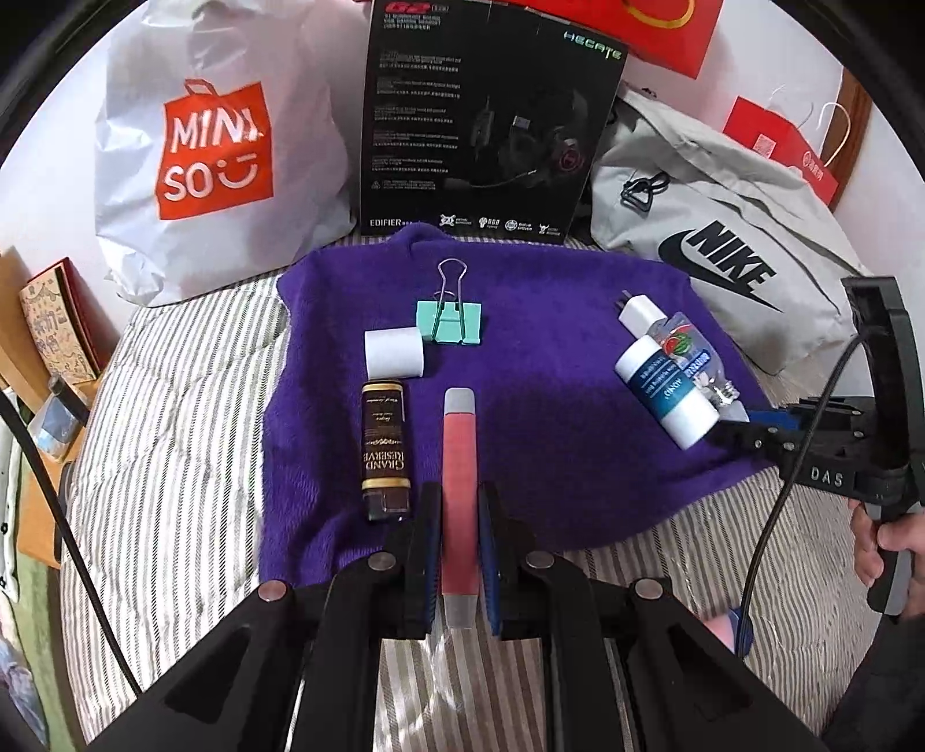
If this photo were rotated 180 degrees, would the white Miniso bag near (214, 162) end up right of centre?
Yes
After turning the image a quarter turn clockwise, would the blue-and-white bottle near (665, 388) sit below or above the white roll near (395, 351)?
Below
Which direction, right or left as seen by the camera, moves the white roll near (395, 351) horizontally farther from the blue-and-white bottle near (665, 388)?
Left
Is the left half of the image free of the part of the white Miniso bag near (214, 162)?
No
